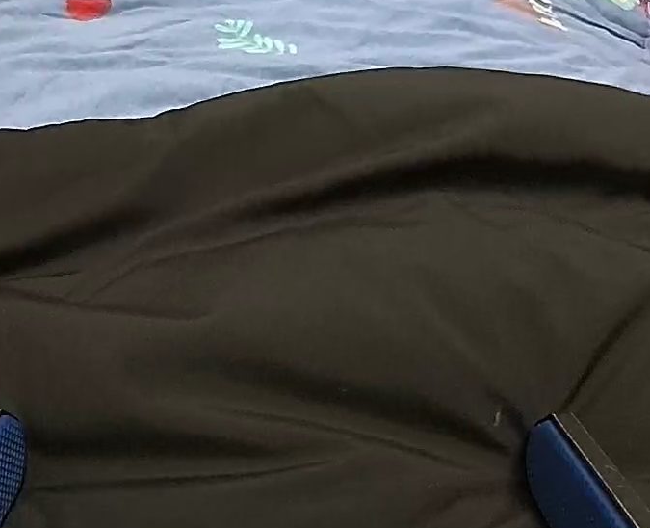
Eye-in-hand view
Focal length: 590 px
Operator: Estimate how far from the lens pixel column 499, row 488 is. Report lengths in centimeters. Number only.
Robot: 11.0
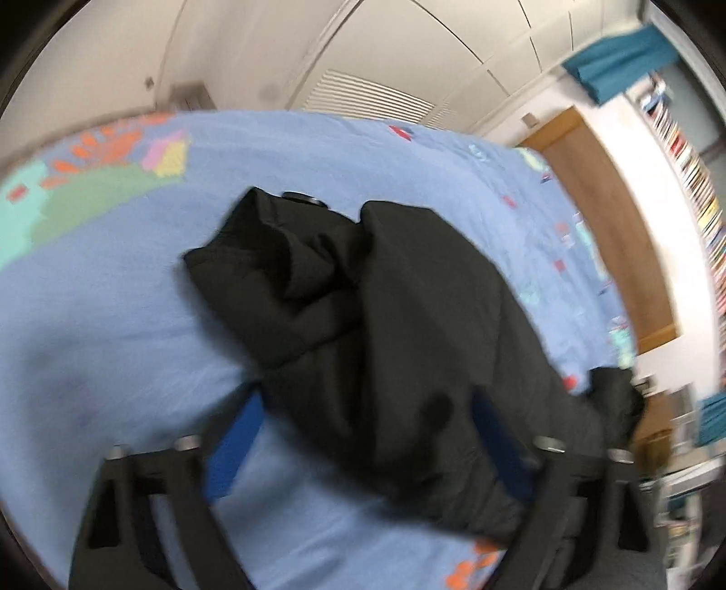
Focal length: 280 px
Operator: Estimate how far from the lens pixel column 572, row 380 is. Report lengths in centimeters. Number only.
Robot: 40.3
